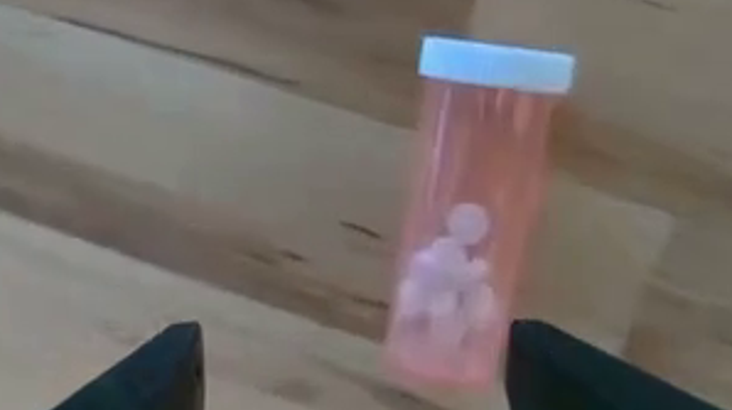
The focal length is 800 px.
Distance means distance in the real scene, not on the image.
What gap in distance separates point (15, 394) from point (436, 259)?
102 mm

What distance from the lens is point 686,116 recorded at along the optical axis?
16.0 cm

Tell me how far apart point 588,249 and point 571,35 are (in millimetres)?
43

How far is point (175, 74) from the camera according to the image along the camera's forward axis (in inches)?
6.52

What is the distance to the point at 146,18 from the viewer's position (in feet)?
0.539

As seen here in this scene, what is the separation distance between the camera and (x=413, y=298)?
0.169 meters

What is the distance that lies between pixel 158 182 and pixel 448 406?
7.9cm

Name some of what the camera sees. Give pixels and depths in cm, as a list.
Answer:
- fallen pink bottle [467, 217]: 16.6 cm

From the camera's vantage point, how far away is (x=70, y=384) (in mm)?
177

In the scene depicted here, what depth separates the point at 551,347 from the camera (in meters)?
0.097

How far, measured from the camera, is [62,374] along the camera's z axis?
0.177m

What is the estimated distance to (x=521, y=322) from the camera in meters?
0.108

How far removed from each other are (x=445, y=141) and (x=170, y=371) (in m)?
0.093

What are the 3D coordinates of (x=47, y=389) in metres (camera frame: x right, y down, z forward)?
(-0.074, 0.043, 0.178)

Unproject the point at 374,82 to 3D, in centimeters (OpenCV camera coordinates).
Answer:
(0.1, -2.5, 16.3)
